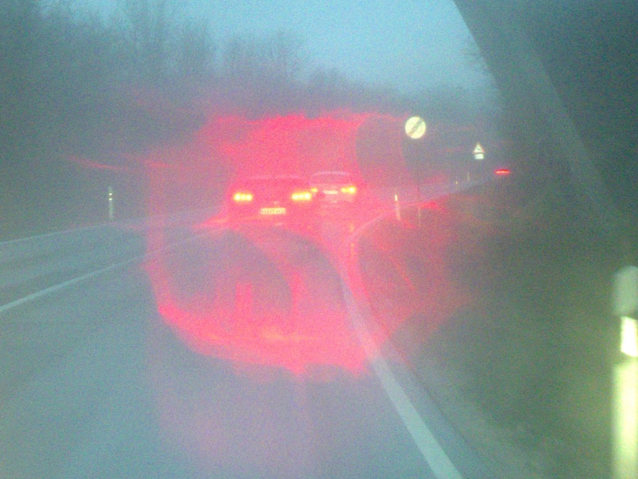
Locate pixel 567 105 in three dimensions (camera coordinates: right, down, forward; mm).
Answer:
(4584, -2459, 33864)

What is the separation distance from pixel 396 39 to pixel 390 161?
10.4 ft

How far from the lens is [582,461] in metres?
9.08

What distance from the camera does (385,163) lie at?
47.6 metres

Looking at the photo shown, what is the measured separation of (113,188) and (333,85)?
13275 mm

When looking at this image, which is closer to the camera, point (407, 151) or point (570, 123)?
point (570, 123)

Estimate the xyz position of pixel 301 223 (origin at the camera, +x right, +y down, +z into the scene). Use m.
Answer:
(-0.31, -0.29, 34.02)

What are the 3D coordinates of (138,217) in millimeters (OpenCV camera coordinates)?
(-5821, -708, 58616)

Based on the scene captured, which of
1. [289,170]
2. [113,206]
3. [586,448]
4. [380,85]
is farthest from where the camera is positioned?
[113,206]

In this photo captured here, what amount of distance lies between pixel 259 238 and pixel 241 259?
525mm

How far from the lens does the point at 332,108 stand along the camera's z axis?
4762 cm

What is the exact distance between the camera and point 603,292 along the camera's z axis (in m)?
9.00

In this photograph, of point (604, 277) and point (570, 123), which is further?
point (570, 123)

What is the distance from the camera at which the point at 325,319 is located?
3423 cm

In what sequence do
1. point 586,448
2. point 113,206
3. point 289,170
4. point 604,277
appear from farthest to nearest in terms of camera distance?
point 113,206 → point 289,170 → point 586,448 → point 604,277

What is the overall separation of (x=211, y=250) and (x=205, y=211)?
0.75 metres

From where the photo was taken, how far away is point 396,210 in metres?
47.7

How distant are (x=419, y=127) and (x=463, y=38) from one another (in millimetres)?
2547

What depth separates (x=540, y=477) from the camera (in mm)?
9641

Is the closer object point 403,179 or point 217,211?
point 217,211

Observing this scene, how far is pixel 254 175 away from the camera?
34.2 meters

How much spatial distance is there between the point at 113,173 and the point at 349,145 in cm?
1322

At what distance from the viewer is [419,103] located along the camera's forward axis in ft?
156
